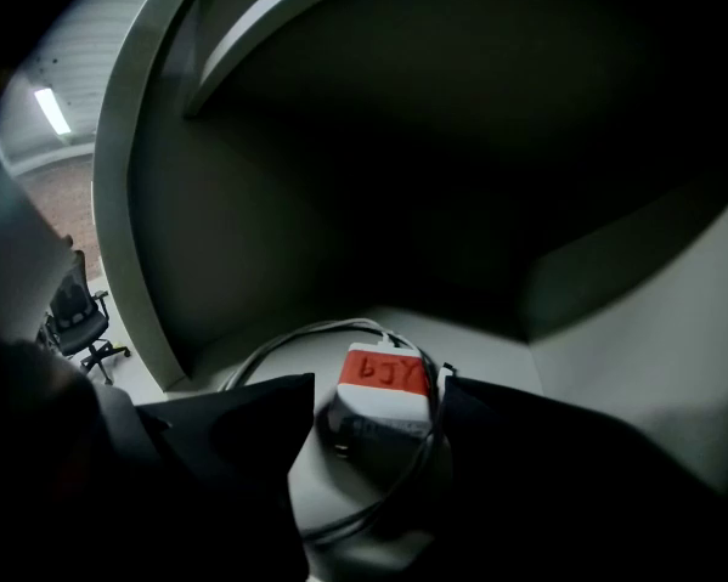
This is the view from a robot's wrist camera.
### From where this photo was taken, how far away is the red hand-lettered label at x=382, y=374 (inches)?
3.6 inches

### The point at x=340, y=363 or the point at x=364, y=429: which one is farther away from the camera?
the point at x=340, y=363

### Which object lies further away from the lens, the point at x=406, y=416 or the point at x=285, y=318?
the point at x=285, y=318

### Would you say the point at x=323, y=237 or the point at x=477, y=360 is farther from the camera?
the point at x=323, y=237

### What's the depth to the point at x=390, y=309 (inches)?
9.4 inches

### What distance separates the point at x=406, y=416 from the red hand-lettered label at x=382, y=374 (inches)?
1.0 inches

